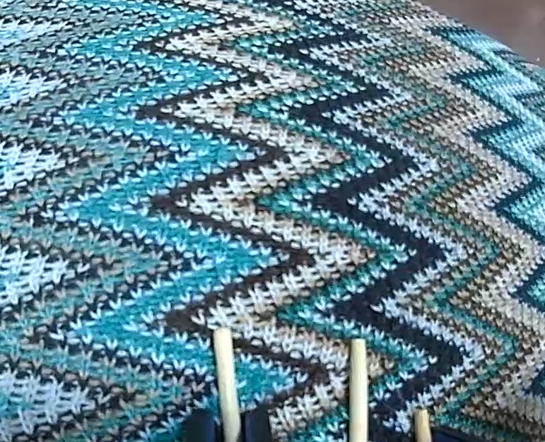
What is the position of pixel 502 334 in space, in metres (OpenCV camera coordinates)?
(0.096, 0.042, 0.157)

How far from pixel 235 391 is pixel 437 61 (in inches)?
7.95

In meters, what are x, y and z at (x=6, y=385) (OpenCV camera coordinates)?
(-0.075, 0.043, 0.099)

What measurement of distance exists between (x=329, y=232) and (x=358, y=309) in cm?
2.8

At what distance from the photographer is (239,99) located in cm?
16.4

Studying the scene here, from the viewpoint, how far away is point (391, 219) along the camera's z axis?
162 mm

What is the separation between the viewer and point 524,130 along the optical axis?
0.224 m

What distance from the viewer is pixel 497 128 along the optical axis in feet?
0.702

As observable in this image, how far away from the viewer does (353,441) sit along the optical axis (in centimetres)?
12.0

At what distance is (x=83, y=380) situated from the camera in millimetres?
106

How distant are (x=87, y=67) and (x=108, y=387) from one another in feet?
0.397

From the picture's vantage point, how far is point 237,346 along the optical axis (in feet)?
0.407

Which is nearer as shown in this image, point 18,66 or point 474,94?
point 18,66

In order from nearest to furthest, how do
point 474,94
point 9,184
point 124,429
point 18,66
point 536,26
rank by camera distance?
point 124,429
point 9,184
point 18,66
point 474,94
point 536,26

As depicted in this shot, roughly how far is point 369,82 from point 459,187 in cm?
6.2

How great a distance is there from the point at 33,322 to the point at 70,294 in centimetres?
1.4

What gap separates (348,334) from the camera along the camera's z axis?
0.136 m

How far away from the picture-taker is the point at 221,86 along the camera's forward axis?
16.5cm

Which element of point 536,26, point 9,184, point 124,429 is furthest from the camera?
point 536,26

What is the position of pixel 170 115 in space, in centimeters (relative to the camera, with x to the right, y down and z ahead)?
(-3.6, -4.0, 15.3)

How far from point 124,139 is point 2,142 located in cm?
4.4

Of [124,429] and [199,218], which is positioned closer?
[124,429]

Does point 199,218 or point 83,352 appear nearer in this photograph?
point 83,352
